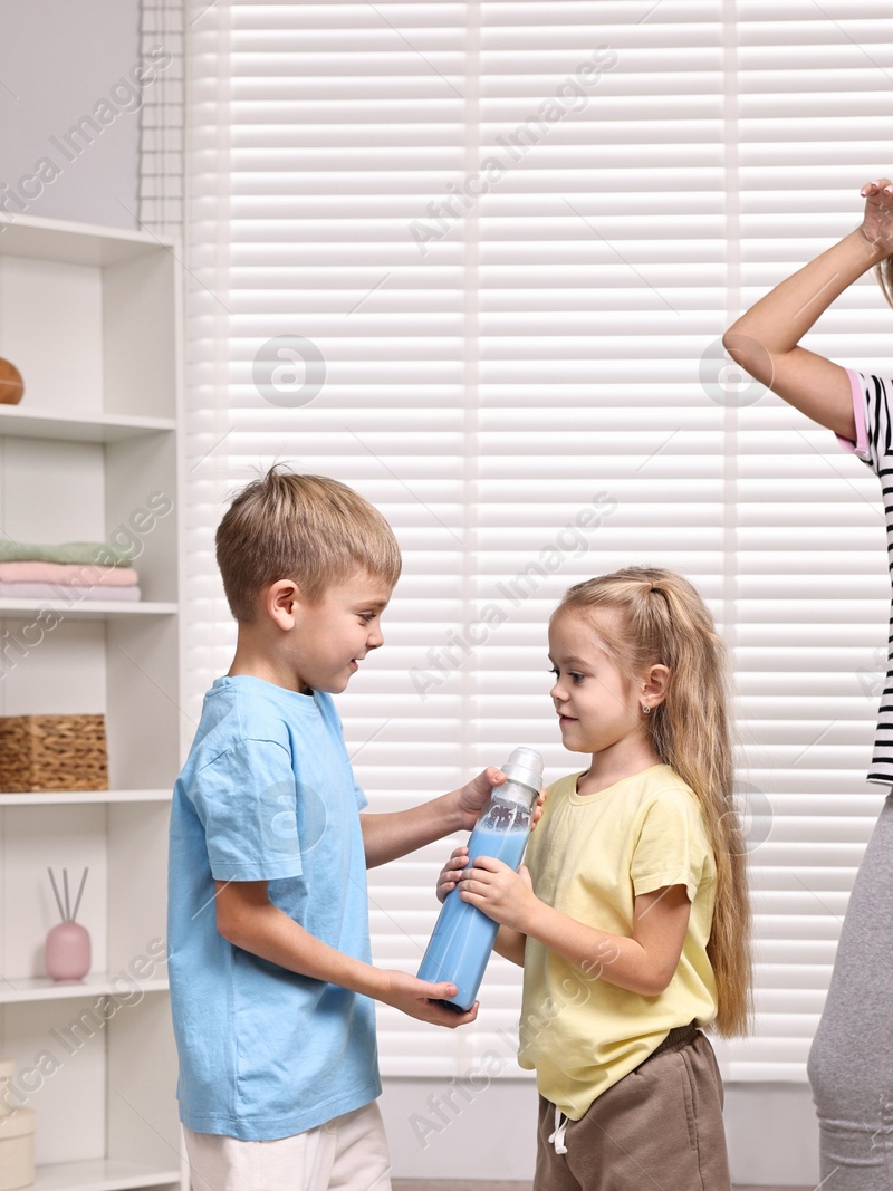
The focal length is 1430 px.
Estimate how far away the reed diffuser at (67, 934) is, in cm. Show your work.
Edge pixels: (63, 868), (63, 981)
True size: about 20.7 cm
Size in pixels = 981 - 868 = 113 px
Depth = focal length * true size / size in pixels = 1430 * 20.7 / 113 = 262.0 cm
